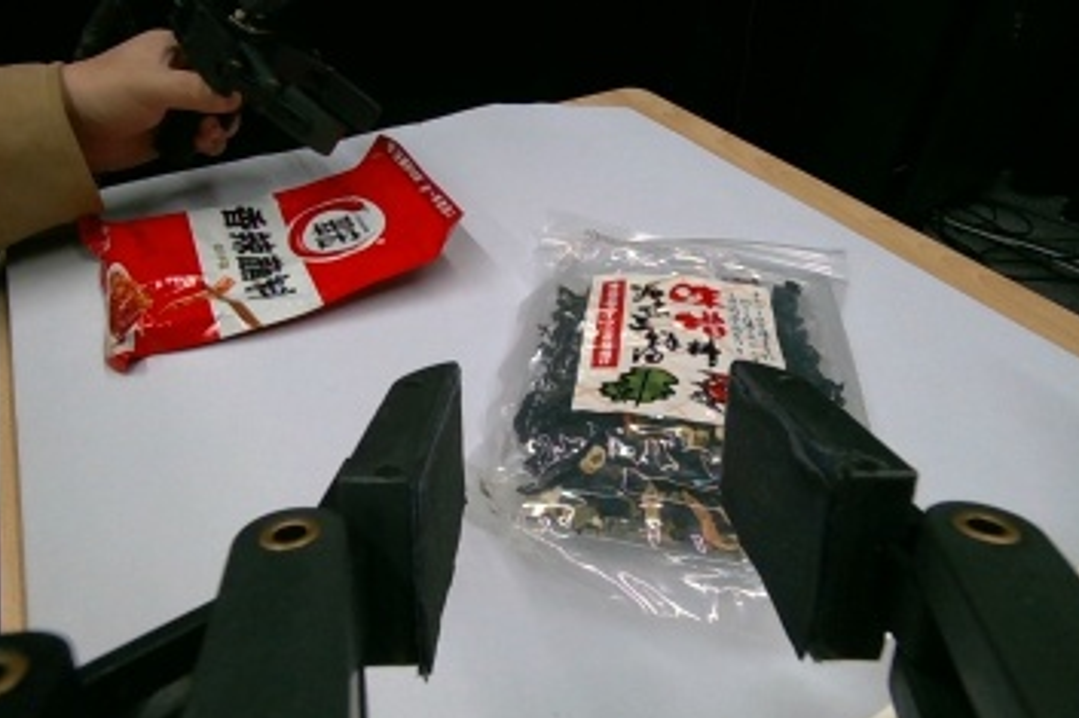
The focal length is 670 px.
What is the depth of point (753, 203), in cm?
48.8
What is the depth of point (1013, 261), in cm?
160.7
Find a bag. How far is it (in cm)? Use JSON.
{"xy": [655, 398], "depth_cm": 30.0}
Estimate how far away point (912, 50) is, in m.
1.326
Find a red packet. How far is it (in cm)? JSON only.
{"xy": [273, 255], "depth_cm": 41.9}
